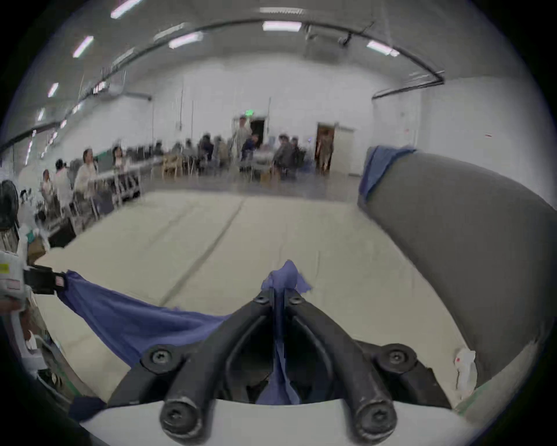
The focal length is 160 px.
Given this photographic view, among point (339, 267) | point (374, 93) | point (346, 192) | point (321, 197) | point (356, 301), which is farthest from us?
point (374, 93)

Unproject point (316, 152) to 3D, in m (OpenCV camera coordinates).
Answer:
(1.668, -3.077, 6.664)

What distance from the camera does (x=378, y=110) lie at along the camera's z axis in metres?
5.406

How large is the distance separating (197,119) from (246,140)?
14.287ft

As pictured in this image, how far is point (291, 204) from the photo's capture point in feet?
3.993

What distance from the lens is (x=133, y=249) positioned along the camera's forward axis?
56.7 cm

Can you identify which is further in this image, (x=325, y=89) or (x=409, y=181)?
(x=325, y=89)

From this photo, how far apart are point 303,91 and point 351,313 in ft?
25.127

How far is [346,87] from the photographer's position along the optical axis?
5138mm

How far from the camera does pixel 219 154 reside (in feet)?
15.323

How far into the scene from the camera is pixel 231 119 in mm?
5997

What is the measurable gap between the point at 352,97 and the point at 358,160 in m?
2.953

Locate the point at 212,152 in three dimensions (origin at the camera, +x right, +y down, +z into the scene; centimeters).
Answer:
(-192.9, -208.0, 429.9)

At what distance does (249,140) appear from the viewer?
3.849m

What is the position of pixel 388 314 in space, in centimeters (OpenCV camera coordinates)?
(34.8, 28.7, 39.3)

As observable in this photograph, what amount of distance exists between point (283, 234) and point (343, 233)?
1.081ft

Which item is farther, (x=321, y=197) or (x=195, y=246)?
(x=321, y=197)

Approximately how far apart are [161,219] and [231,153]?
5.249 meters

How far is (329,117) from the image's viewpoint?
5.859 m

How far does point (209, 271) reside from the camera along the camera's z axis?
0.535 metres

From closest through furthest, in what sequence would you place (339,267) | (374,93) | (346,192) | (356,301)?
1. (356,301)
2. (339,267)
3. (346,192)
4. (374,93)

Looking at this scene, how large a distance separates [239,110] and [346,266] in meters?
7.445

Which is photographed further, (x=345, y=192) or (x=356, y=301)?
(x=345, y=192)
